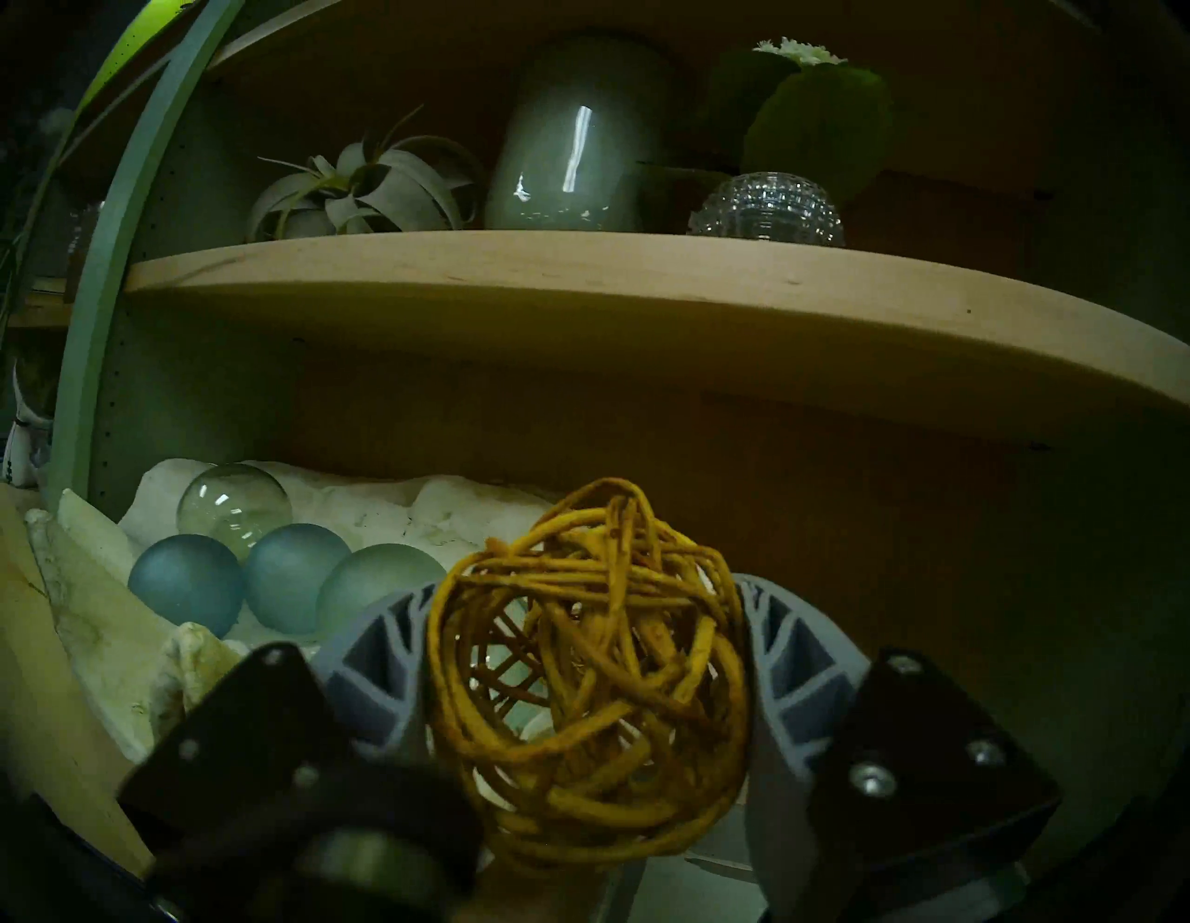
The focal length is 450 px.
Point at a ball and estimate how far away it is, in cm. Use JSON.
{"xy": [287, 568], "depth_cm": 33.2}
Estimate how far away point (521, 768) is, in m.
0.076
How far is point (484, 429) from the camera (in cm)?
52.0
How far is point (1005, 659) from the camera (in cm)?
33.6
